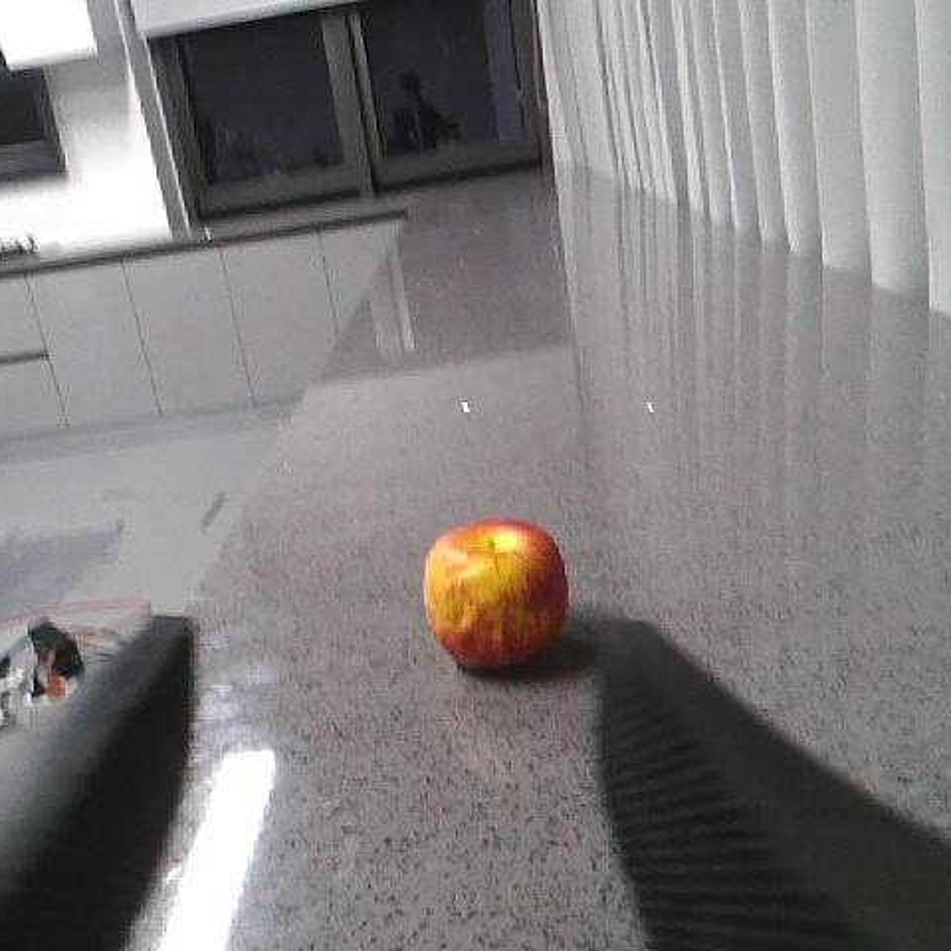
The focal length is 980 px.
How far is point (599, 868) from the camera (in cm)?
34.9
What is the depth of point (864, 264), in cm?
121.5
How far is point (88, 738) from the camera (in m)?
0.10
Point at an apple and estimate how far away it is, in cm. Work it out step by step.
Position in the image: (494, 585)
Endpoints: (483, 522), (509, 664)
Size in pixels = √((509 − 483)² + (664 − 522)²) = 144 px
Physical size ≈ 7.2 cm
Distance = focal length × physical size ÷ size in pixels = 980 × 7.2 ÷ 144 = 49.0 cm
